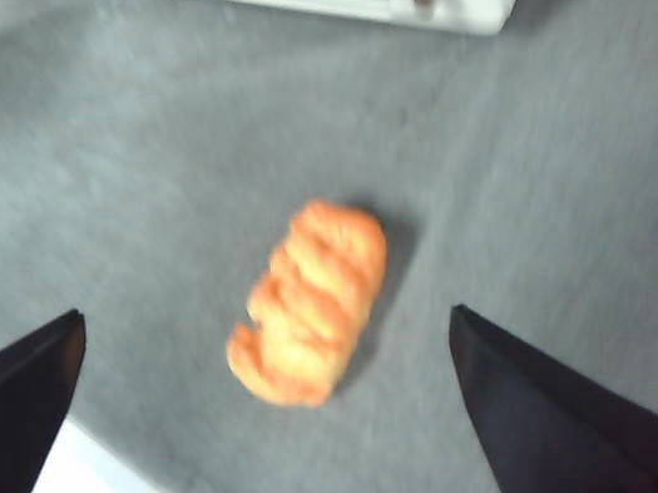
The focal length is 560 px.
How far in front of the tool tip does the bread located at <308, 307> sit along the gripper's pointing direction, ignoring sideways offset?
~0.141 m
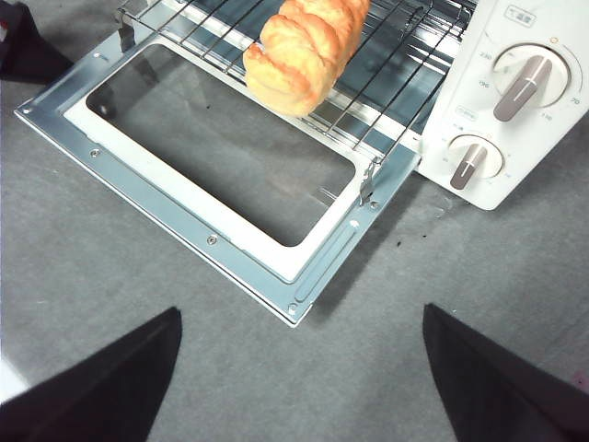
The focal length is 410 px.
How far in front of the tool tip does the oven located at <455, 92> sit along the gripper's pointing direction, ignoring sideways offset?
~0.156 m
